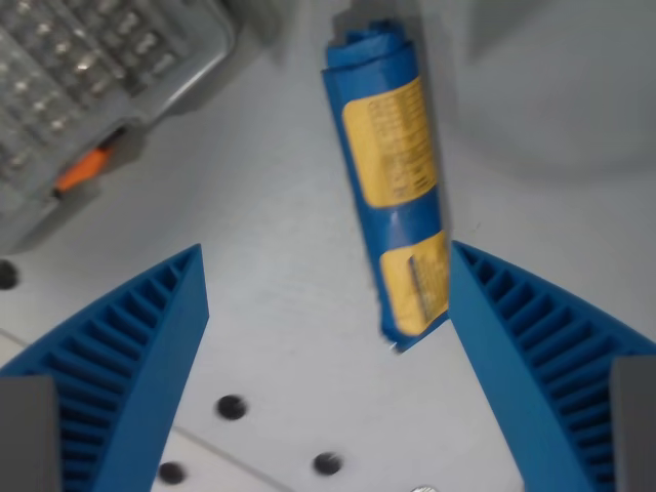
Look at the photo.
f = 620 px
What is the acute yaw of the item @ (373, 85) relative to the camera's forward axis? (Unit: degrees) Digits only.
12
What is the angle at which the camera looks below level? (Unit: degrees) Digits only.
66
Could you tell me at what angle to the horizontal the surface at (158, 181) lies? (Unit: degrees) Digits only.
0
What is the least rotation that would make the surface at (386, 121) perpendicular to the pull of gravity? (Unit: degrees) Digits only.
8
